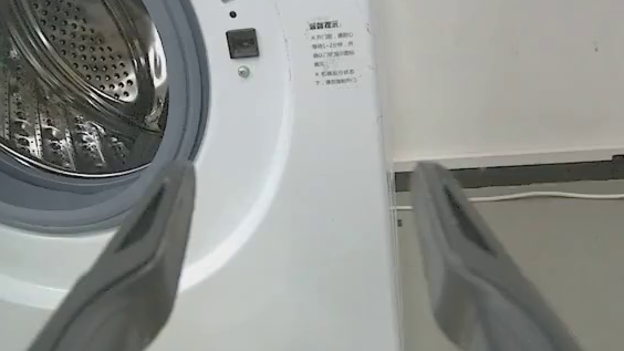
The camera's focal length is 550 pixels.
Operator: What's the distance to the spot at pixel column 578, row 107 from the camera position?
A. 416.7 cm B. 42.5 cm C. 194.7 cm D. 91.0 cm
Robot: D
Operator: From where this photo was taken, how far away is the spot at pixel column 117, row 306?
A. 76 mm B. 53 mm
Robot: A
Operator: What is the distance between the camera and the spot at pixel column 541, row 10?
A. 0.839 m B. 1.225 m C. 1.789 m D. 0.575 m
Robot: A
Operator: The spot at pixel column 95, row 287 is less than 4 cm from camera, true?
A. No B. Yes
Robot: A
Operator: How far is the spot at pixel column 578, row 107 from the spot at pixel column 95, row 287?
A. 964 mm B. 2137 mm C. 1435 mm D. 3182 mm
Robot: A
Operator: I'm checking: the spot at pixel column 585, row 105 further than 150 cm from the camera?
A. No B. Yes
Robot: A
